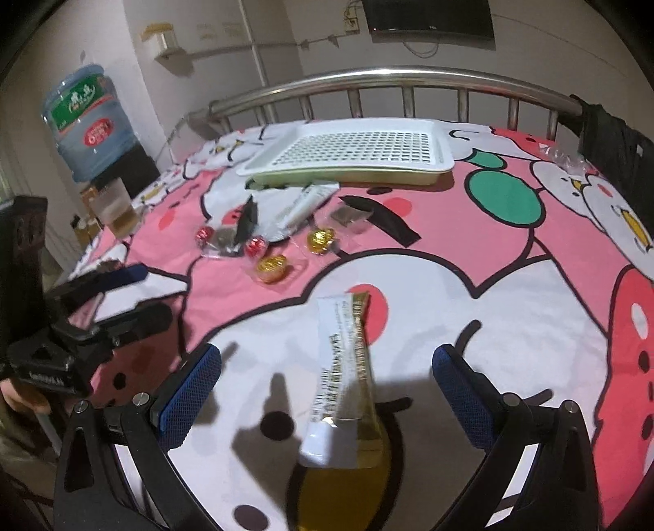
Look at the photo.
1. I want to know how far the spot at pixel <178, 93> is from the camera.
Approximately 56.1 centimeters.
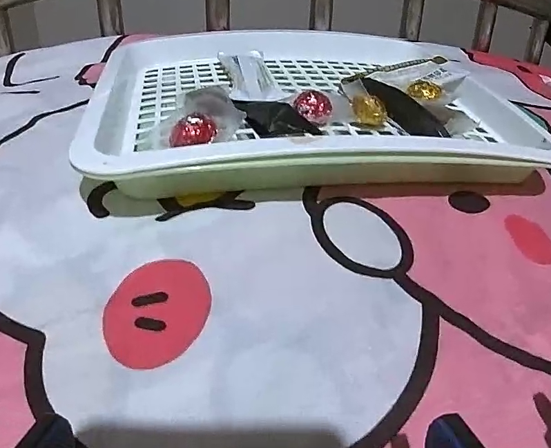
2. I want to know how far the spot at pixel <21, 115> is from the camera.
Approximately 30.6 centimeters.
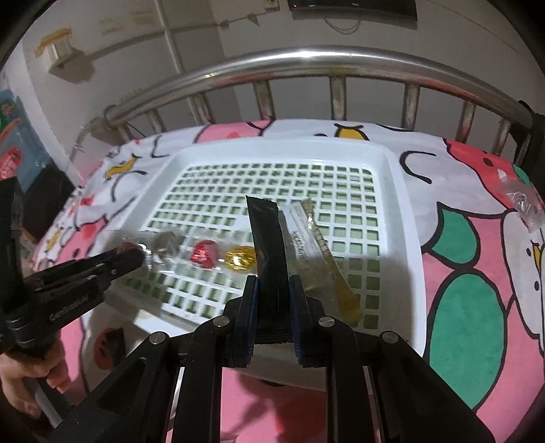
3. I want to know how far the spot at pixel <240, 158> is from the camera.
Approximately 27.8 centimeters.
